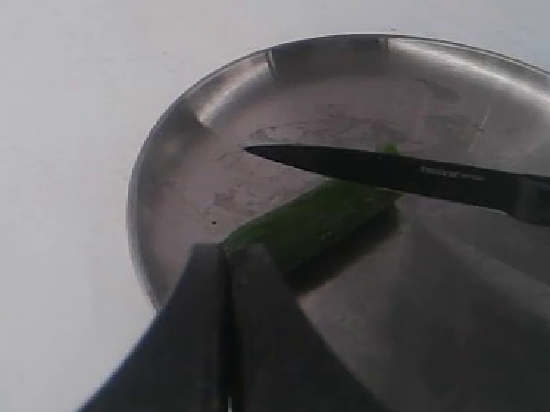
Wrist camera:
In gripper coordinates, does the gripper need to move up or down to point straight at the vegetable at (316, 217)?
Down.
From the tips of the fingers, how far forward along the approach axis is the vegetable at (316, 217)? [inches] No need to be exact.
6in.
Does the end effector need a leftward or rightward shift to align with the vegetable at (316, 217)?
Right.
